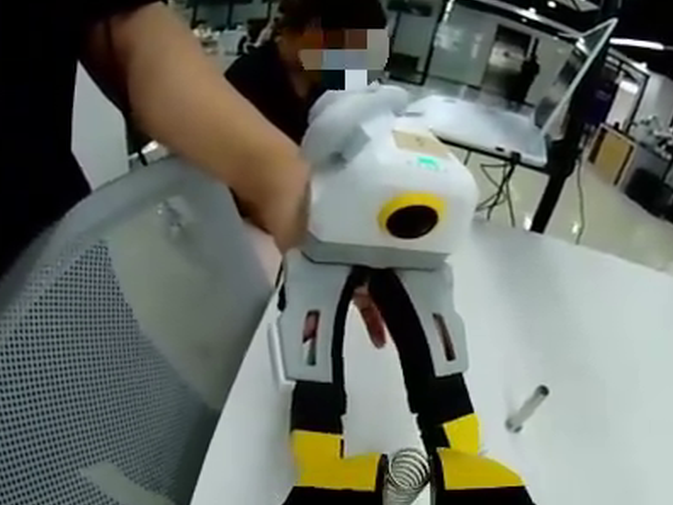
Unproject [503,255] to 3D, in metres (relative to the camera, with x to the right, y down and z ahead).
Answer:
(0.250, 0.001, 0.503)

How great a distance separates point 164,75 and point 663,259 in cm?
392.1

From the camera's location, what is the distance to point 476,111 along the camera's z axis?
26.20 inches

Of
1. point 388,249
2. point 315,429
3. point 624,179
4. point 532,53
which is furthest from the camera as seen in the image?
point 532,53

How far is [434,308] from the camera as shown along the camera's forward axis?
0.177 m

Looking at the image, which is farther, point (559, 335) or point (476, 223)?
point (476, 223)

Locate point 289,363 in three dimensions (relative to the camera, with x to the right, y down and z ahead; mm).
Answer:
(-21, 47, 151)

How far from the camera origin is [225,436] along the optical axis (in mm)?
244

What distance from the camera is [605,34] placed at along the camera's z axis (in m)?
0.310

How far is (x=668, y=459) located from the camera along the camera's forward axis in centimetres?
21.0

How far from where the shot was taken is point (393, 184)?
133 millimetres

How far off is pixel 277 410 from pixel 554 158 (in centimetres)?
63.7

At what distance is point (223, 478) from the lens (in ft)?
0.703

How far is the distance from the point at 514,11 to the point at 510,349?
5939mm

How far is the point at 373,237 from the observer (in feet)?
0.501

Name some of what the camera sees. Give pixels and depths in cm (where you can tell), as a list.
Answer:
- mesh chair (62,407)
- spring (412,482): 10.4 cm

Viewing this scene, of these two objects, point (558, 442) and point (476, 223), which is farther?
point (476, 223)

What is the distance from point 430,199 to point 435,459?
0.310 feet
